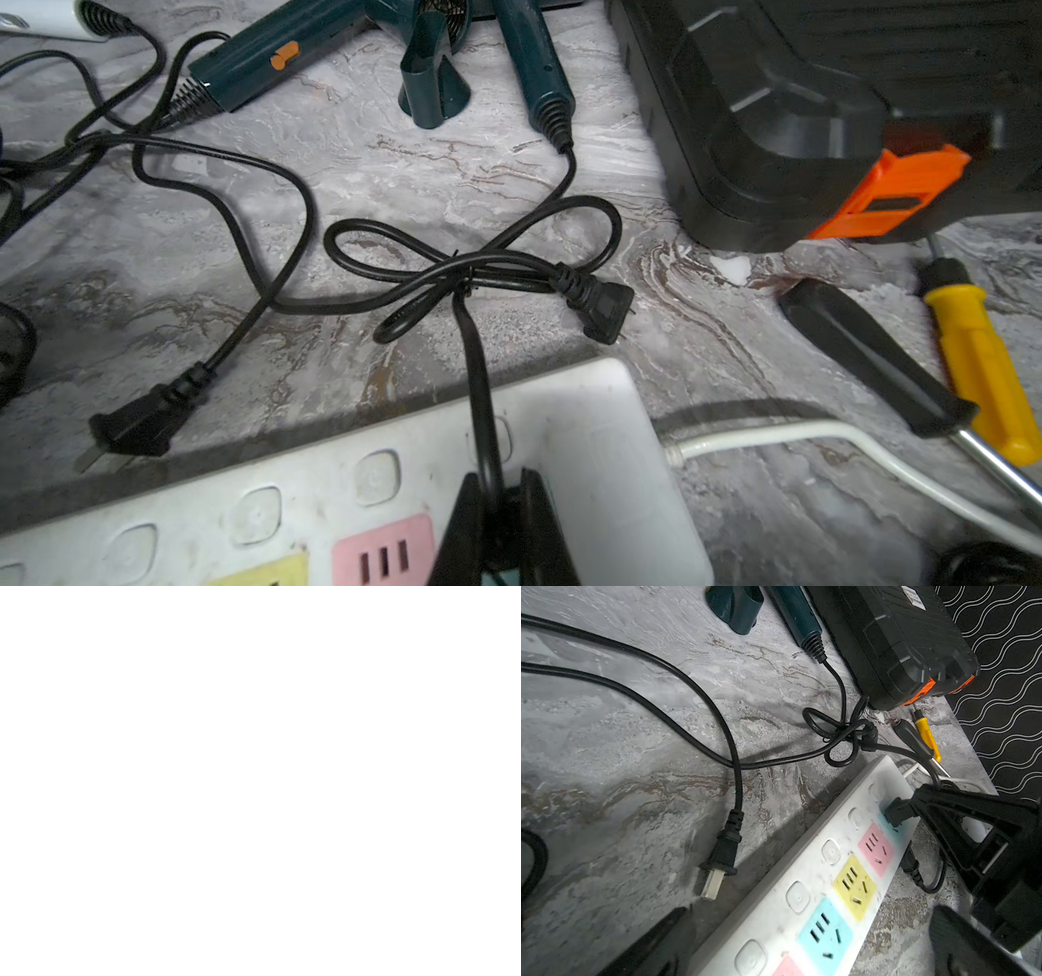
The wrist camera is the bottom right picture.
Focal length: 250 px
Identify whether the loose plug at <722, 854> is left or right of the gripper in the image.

Left.

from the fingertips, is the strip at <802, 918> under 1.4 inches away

No.

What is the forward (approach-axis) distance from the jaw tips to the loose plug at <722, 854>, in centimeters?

Approx. 5.9 centimeters.

